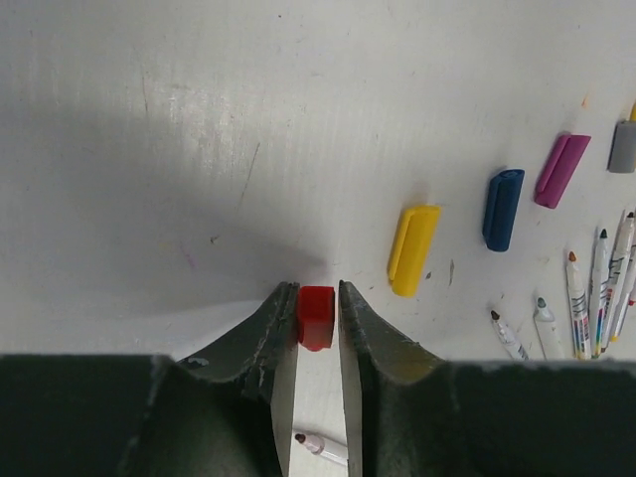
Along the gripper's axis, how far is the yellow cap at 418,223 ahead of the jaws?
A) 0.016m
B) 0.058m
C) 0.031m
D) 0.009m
C
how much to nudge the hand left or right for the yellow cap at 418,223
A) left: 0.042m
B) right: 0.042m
B
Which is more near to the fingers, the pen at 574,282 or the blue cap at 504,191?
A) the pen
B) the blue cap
B
